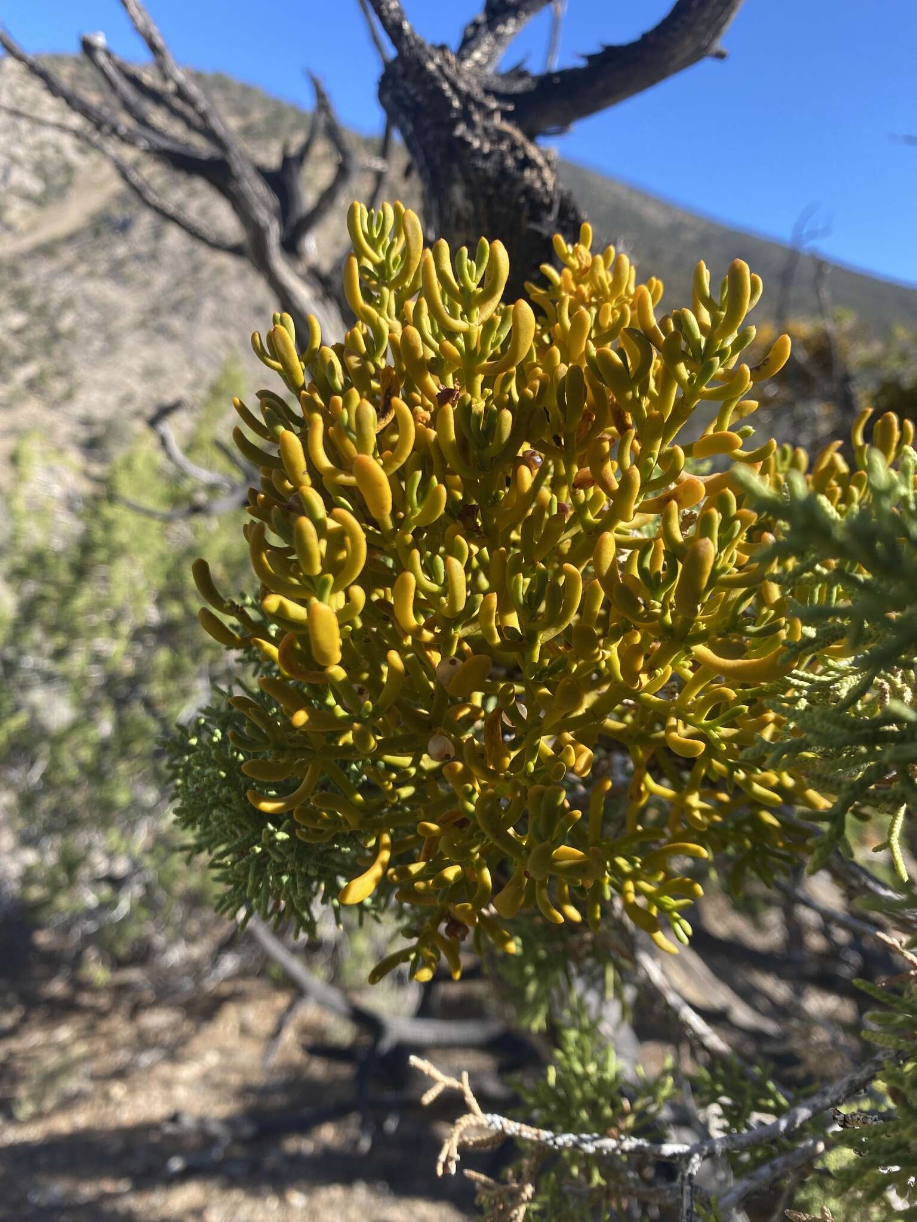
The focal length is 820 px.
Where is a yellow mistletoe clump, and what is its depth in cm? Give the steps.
Pixel: (514, 589)
Opposite edges: (483, 241), (550, 919)
Apparent size = √((550 − 483)² + (919 − 241)²) = 681 px
Actual size ≈ 18.0 cm
Depth = focal length × actual size / apparent size = 820 × 18.0 / 681 = 21.7 cm
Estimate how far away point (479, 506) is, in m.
0.224
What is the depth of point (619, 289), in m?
0.248
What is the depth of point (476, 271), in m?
0.219
